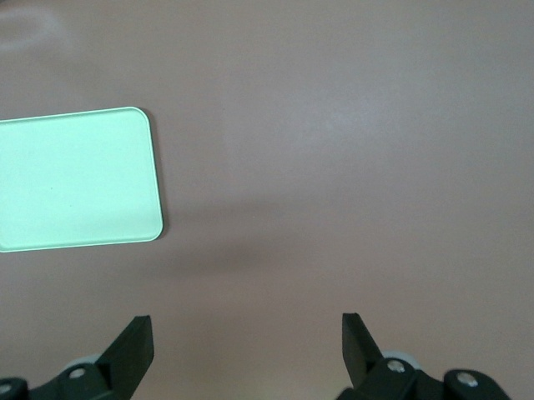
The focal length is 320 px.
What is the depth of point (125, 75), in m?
0.615
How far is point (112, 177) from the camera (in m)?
0.642
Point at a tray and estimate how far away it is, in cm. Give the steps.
Location: (78, 181)
Edges: (71, 114), (82, 245)
Span in pixels = sqrt((82 - 71)^2 + (245 - 114)^2) = 131 px
True span ≈ 26.6 cm
Distance = focal length * true span / span in pixels = 320 * 26.6 / 131 = 65.0 cm
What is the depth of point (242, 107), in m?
0.611
